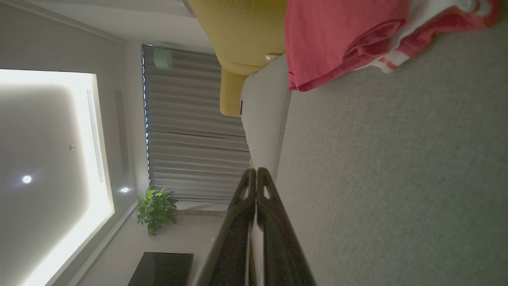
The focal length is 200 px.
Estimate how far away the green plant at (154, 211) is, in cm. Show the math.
True size ≈ 60.4 cm
Opposite edges: (136, 210), (172, 213)
Apparent size = sqrt((172 - 136)^2 + (213 - 210)^2) = 36 px
Distance from the camera = focal length * true size / apparent size = 200 * 60.4 / 36 = 335.6 cm
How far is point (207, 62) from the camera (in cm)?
350.1
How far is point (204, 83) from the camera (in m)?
3.610
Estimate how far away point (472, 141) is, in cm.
9.8
